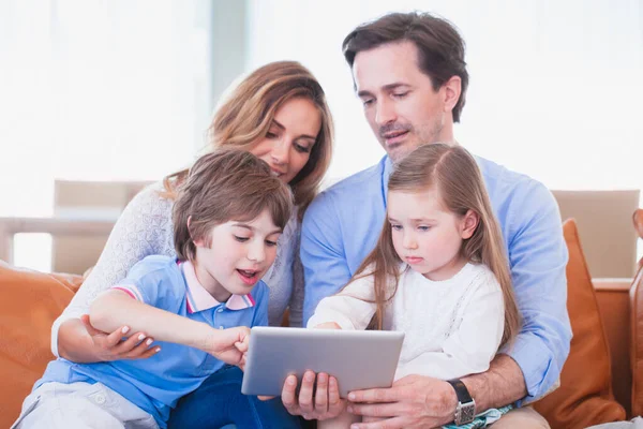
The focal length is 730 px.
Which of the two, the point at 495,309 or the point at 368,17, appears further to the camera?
the point at 368,17

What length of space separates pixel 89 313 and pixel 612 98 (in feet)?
11.6

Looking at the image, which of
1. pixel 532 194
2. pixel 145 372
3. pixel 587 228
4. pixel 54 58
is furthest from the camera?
pixel 54 58

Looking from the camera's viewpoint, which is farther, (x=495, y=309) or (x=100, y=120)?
(x=100, y=120)

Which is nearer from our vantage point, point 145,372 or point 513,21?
point 145,372

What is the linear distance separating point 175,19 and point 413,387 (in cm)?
334

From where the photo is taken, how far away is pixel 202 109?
443cm

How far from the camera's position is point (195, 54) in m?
4.39

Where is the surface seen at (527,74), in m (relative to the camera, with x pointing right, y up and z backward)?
(1.18, 0.80, -4.20)

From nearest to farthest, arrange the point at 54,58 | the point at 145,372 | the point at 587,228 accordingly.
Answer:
the point at 145,372 → the point at 587,228 → the point at 54,58

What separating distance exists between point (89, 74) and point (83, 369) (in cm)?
299

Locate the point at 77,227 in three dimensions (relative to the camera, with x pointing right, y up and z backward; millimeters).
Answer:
(-784, -43, -2361)

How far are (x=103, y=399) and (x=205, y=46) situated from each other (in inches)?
127

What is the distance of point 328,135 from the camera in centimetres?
201

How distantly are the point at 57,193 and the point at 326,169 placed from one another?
951 mm

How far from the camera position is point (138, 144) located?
4289 millimetres

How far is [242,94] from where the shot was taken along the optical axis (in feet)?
6.25

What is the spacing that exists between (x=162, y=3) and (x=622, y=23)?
264 cm

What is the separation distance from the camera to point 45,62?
415 centimetres

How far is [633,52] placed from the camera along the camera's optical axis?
13.8 ft

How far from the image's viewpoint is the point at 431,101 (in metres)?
1.95

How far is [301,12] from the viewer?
433cm

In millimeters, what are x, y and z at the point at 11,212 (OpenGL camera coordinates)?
(-1693, 9, -4008)
